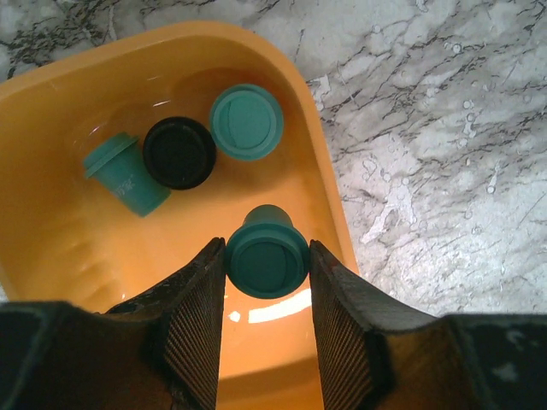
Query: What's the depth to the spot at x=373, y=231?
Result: 8.5 in
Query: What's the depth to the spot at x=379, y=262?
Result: 8.7 in
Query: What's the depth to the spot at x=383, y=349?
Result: 1.9 in
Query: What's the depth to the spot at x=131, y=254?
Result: 8.7 in
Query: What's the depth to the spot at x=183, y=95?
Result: 7.6 in
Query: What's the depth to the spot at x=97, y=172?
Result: 6.9 in
